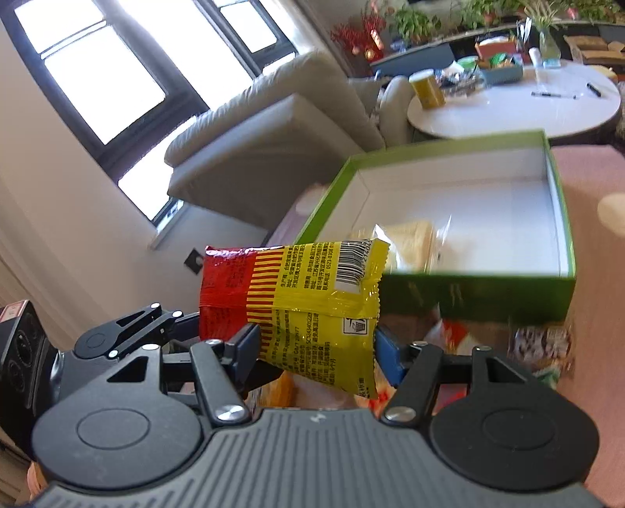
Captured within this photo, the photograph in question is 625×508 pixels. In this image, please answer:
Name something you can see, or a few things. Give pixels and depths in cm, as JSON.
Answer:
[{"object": "green box", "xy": [563, 219], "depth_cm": 16.3}]

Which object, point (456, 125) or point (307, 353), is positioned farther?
point (456, 125)

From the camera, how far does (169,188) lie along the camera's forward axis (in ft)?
2.49

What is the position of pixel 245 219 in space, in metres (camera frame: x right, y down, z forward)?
(-0.234, -0.136, 0.942)

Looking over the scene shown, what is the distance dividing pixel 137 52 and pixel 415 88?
4.193 ft

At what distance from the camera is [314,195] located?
532 mm

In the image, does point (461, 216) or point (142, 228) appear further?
point (142, 228)

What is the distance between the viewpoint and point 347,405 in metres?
0.23

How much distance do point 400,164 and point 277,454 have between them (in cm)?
37.2

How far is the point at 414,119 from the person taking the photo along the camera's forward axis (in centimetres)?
77.4

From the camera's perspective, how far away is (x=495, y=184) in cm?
30.0

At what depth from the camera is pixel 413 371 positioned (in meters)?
0.07

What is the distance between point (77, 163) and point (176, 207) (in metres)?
0.47

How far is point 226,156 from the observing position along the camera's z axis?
23.02 inches

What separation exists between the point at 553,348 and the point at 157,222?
1.27 meters

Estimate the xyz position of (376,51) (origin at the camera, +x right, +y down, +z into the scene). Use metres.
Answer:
(0.463, -1.595, 1.775)

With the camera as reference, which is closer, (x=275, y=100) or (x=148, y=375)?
(x=148, y=375)

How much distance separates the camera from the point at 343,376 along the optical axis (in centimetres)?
12.0
